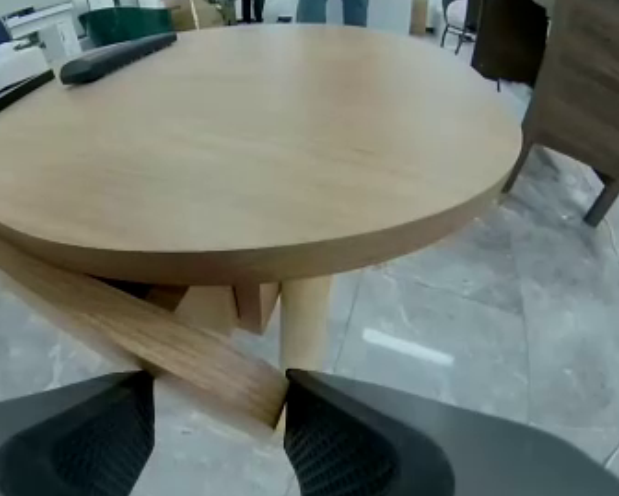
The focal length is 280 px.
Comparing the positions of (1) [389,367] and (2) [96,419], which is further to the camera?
(1) [389,367]

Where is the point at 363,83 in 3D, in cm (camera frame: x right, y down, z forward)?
(3.6, -9.3, 15.1)

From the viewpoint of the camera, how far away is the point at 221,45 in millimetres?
251

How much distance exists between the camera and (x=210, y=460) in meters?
0.353

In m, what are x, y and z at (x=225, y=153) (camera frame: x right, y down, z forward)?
(-0.028, -0.033, 0.091)

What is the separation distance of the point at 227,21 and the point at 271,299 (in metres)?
4.883

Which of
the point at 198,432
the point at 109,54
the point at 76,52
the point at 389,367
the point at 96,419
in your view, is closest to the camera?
the point at 96,419

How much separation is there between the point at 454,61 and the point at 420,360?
1.543ft

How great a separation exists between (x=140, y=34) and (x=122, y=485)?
3282mm

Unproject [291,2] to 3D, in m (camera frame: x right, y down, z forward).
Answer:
(-0.002, -4.009, 3.711)

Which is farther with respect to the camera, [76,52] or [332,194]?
[76,52]

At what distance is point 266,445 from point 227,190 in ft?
1.469

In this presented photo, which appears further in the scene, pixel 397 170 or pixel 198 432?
pixel 198 432

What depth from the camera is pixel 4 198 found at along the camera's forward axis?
67mm

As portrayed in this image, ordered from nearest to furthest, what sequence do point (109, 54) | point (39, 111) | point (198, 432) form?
point (39, 111)
point (109, 54)
point (198, 432)

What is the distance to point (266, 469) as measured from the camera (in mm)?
361

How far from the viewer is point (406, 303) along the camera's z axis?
59.2 cm

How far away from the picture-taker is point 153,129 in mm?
104

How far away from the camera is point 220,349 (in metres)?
0.082

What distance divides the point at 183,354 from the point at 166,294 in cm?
2.5

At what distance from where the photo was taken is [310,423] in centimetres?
8.2

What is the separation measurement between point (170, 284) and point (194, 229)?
1.19 inches

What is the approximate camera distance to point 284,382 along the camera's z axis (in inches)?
3.46
